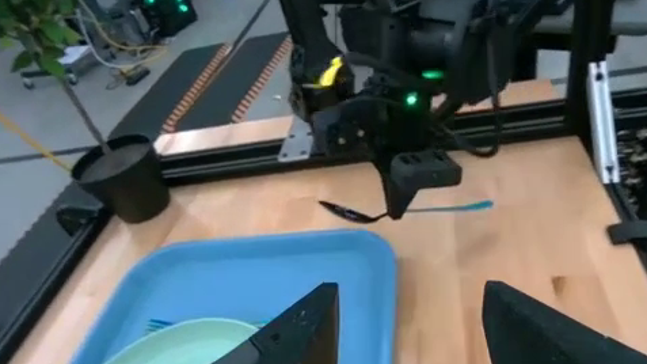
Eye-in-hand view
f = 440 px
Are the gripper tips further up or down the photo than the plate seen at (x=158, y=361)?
up
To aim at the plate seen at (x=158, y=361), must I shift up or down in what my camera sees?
down
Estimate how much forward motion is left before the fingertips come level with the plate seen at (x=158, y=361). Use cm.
28 centimeters
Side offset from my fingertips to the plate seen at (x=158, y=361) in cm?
23 centimeters left
